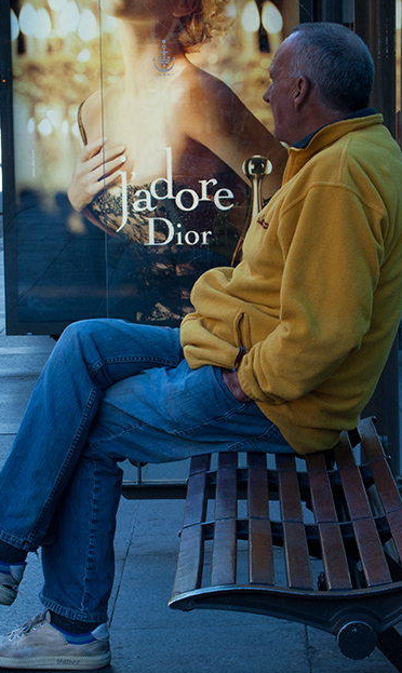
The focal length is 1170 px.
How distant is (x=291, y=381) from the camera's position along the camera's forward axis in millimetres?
2624

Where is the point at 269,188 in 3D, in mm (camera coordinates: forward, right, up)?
(5439, 319, 687)

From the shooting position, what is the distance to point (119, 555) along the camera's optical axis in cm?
382

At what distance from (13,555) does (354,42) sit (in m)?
1.49

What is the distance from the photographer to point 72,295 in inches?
240

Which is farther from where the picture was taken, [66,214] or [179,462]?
[66,214]

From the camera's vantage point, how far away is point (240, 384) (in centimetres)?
276

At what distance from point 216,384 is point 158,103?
281 cm

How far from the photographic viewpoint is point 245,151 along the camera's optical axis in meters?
5.39

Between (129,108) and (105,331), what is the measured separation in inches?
104

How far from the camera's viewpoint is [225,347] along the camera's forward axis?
2849mm

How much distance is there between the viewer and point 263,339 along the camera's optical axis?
283 cm

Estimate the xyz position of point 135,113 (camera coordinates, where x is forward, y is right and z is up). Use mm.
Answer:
(5418, -301, 1026)

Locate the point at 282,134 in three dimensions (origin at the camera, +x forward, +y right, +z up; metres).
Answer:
(2.82, 0.20, 0.49)

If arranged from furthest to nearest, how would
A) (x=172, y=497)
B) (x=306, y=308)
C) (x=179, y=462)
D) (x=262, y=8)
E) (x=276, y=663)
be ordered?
(x=262, y=8) → (x=179, y=462) → (x=172, y=497) → (x=276, y=663) → (x=306, y=308)

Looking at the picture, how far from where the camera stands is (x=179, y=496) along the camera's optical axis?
12.3 ft

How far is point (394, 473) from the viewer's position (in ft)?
12.1

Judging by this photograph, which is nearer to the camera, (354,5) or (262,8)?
(354,5)

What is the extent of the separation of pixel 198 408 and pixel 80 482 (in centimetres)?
37

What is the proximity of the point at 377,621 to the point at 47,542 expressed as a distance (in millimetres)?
1064

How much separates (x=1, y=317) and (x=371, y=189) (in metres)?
6.08

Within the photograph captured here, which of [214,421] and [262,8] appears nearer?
[214,421]

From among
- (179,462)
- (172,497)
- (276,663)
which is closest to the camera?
(276,663)
